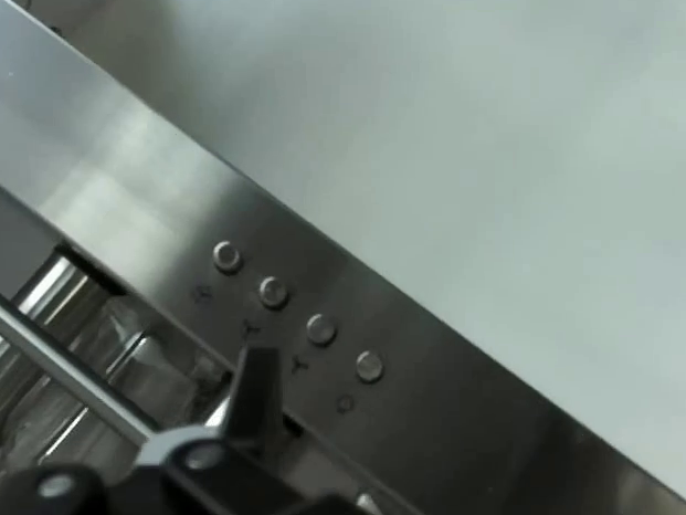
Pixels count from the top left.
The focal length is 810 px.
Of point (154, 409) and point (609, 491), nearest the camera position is point (609, 491).
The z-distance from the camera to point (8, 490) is 10.6 centimeters.
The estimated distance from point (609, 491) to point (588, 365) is 53.7 centimeters.
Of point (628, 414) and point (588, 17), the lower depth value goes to point (628, 414).
